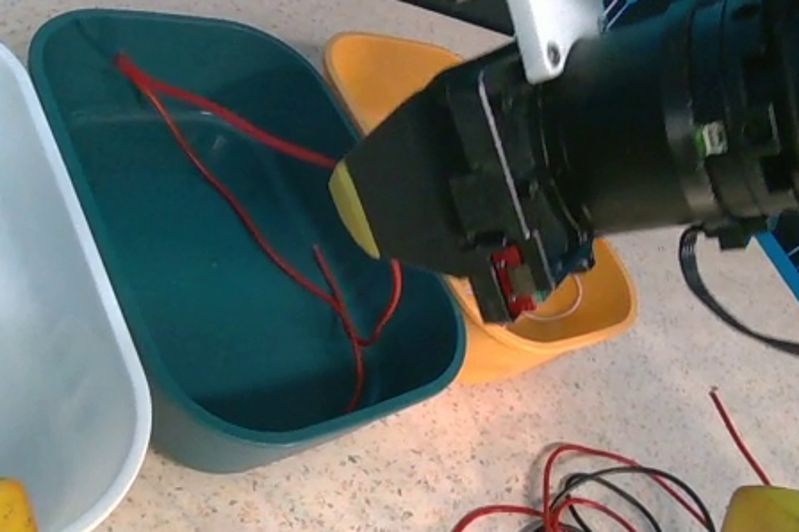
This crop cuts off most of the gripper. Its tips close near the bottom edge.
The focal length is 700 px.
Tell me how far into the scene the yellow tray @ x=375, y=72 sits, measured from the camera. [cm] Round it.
49 centimetres.
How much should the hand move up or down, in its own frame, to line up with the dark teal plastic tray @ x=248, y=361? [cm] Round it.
Down 13 centimetres.
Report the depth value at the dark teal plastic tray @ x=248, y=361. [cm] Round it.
35 centimetres.
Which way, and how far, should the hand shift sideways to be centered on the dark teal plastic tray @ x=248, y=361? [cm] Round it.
Left 6 centimetres.
